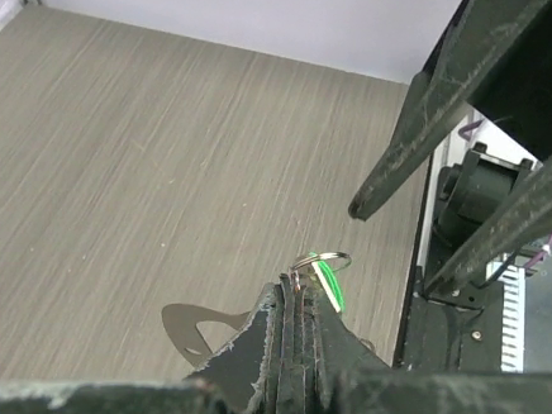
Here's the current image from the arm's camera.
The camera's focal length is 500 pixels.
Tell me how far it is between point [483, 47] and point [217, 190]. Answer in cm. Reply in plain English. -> Between point [483, 47] and point [217, 190], the distance is 53.1 centimetres.
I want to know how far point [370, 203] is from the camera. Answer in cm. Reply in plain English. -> The distance between the lens and point [370, 203] is 14.4 centimetres.
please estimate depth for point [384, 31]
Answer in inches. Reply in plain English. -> Relative to the camera, point [384, 31] sits at a depth of 29.6 inches.
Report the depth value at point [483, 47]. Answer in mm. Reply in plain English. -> Point [483, 47] appears at a camera distance of 130 millimetres.
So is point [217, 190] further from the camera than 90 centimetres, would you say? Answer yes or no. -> no
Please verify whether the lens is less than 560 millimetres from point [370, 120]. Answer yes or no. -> no
